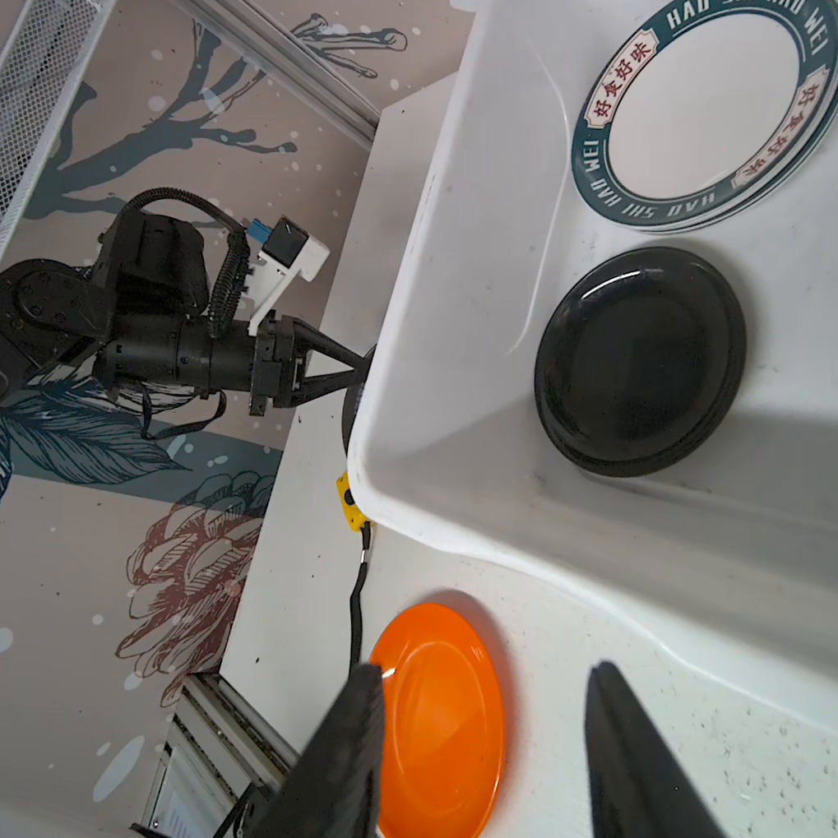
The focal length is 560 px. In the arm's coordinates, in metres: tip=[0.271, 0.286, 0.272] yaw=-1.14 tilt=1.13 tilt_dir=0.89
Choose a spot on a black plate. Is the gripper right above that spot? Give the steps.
Black plate: pixel (642, 341)
Going straight down, the gripper lands at: (728, 683)
Offset right in the image ≈ -0.066 m
Offset up in the image ≈ 0.193 m
Image right, in the arm's axes = (cos(yaw), sin(yaw)) = (cos(-1.14), sin(-1.14)) = (0.418, -0.909)
Image up, in the arm's axes = (-sin(yaw), cos(yaw)) = (0.909, 0.418)
Move = offset right · image right + offset up · image up = -0.066 · (0.418, -0.909) + 0.193 · (0.909, 0.418) = (0.148, 0.141) m
Target = tip + move = (0.271, 0.286) + (0.148, 0.141) = (0.419, 0.427) m
Distance to move = √(0.148² + 0.141²) = 0.204 m
Lined up (within 0.02 m)? 0.204 ≥ 0.02, so no
